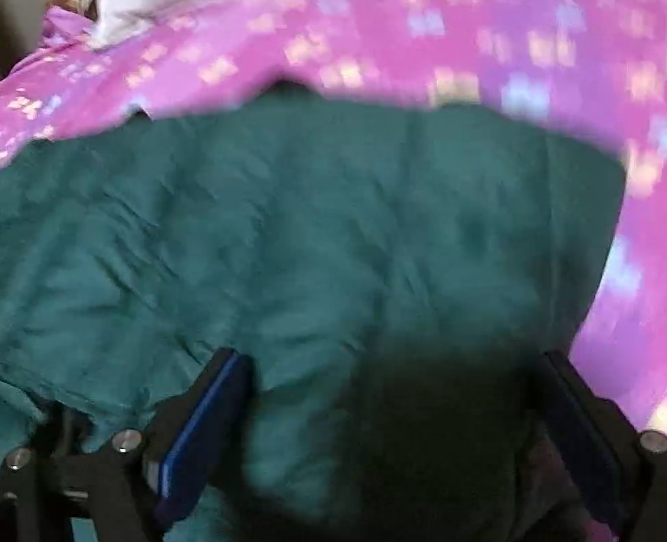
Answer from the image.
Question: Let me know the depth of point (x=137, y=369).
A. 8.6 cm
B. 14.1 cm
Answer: B

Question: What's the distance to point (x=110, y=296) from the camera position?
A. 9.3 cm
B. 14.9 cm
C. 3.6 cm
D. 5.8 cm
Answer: B

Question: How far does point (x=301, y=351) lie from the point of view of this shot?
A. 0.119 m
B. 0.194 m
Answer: A

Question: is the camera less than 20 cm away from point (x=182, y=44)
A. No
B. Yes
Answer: A

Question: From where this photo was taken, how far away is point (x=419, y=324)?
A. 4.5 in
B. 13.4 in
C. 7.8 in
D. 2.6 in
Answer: A

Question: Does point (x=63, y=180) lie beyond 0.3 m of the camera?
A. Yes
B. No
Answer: B

